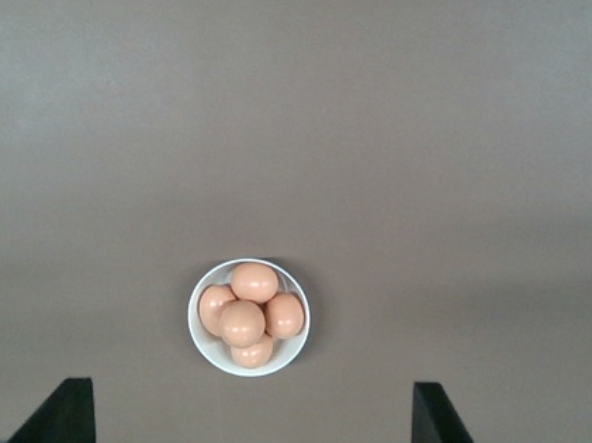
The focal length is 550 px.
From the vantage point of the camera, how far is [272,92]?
535 mm

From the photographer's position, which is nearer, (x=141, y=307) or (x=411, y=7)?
(x=411, y=7)

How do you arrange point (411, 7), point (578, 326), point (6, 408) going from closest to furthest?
1. point (411, 7)
2. point (578, 326)
3. point (6, 408)

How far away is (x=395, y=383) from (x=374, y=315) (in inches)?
3.09

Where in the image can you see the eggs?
(248, 314)

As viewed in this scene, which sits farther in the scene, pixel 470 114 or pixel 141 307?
pixel 141 307

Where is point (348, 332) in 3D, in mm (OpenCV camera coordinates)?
(55, 116, 578)

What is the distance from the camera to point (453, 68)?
1.719ft

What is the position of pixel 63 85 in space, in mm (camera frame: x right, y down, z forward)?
(-235, -138, 541)

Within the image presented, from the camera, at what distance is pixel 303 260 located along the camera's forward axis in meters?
0.566

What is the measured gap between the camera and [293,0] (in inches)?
20.37

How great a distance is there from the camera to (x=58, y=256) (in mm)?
576

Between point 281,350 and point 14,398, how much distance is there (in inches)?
12.30

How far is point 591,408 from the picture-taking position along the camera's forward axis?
0.583m

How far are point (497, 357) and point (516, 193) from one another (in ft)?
0.572

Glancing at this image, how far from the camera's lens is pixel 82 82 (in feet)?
1.772

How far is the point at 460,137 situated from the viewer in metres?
0.536

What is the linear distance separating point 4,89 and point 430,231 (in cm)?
45.8
